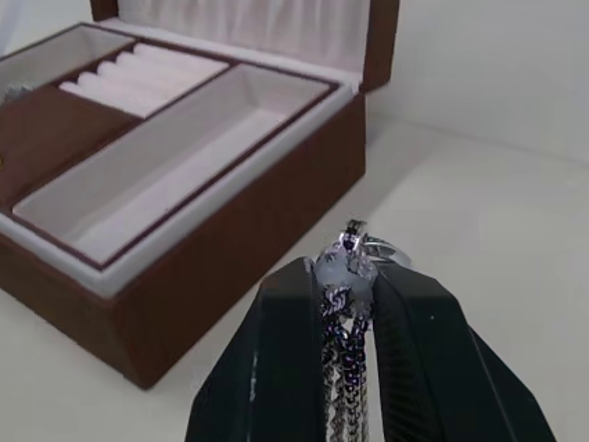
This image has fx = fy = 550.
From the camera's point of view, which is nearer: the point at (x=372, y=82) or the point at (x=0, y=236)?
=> point at (x=0, y=236)
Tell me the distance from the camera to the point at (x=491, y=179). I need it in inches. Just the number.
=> 11.6
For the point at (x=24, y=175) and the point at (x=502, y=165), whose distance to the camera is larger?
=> point at (x=502, y=165)
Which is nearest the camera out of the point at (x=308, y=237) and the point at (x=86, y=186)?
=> point at (x=86, y=186)
